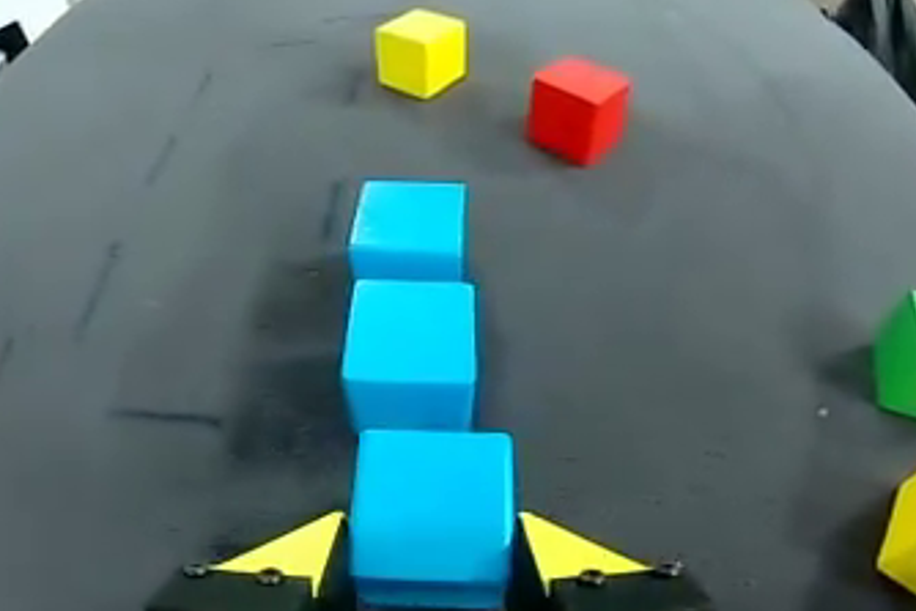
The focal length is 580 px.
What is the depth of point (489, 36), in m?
0.303
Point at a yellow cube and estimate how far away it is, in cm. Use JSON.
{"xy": [418, 45], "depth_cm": 23.7}
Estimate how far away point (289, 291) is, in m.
0.184
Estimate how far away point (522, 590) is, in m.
0.092
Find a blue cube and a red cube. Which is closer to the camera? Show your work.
Blue cube: at (431, 521), depth ≈ 9.9 cm
Red cube: at (577, 119), depth ≈ 20.9 cm
Compare the depths: 9.9 < 20.9
Closer to the camera: blue cube
